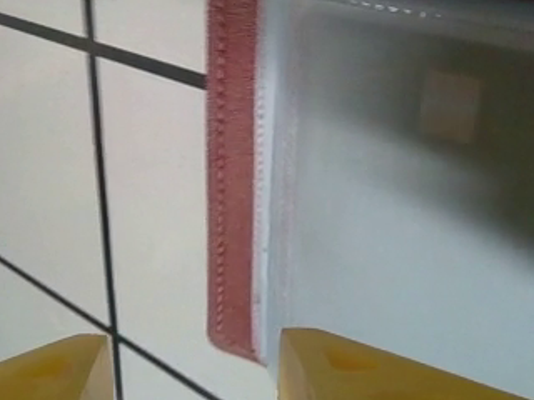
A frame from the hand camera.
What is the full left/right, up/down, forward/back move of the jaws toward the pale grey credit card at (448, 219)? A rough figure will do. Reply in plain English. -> I can touch the pale grey credit card at (448, 219) with my fingertips by moving 43 mm to the right, 9 mm up and 24 mm forward.
